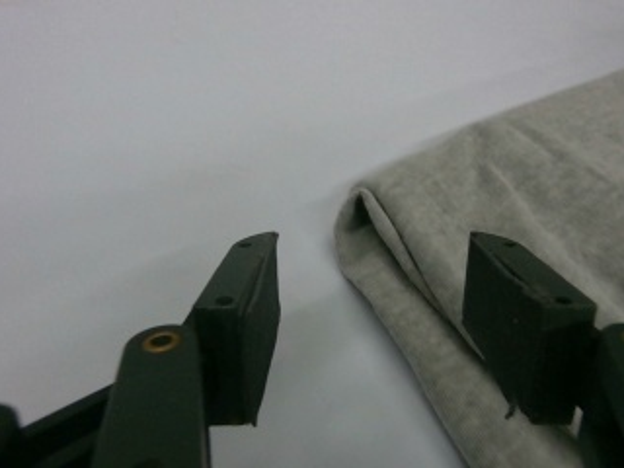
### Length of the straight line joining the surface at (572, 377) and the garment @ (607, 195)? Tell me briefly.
Just about 0.129 meters.

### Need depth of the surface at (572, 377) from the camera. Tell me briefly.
0.067 meters.

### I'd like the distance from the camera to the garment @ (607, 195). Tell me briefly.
0.164 meters.

